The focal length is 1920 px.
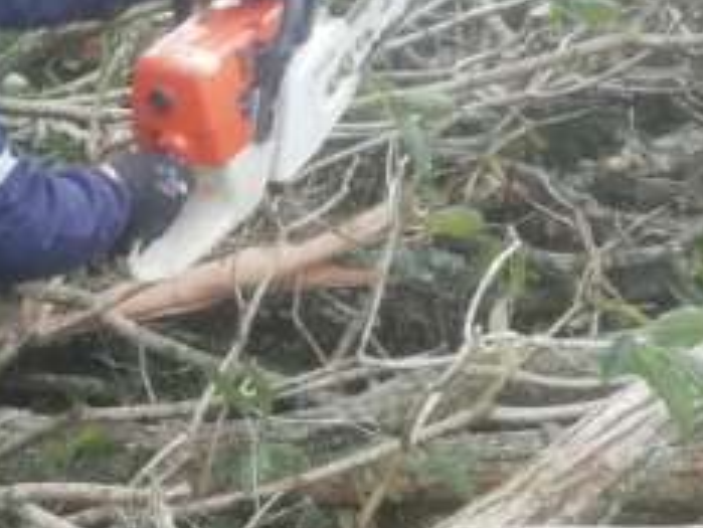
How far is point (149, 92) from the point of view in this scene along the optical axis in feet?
7.62

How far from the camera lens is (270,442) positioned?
2.74 m

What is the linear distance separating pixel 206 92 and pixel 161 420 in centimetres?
73

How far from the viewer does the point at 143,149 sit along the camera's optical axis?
7.73 ft

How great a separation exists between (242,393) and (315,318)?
0.62m

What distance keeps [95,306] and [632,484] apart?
87cm

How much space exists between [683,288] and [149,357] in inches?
32.8

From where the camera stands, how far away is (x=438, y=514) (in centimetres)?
281

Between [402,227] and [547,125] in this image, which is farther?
[547,125]

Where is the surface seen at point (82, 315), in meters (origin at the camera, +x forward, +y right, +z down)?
(2.93, -0.41, 0.08)

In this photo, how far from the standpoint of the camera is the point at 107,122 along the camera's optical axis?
3132mm

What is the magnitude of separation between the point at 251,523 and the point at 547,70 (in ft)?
3.41

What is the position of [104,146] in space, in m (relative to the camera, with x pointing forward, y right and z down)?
(3.08, -0.40, -0.19)

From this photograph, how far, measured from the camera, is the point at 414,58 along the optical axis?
348 cm

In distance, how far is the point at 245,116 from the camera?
236cm

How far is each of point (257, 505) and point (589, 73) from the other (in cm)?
107

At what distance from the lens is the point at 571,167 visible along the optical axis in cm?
341

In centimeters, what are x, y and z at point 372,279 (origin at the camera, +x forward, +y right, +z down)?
(302, 3, 2)

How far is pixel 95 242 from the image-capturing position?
7.38 feet
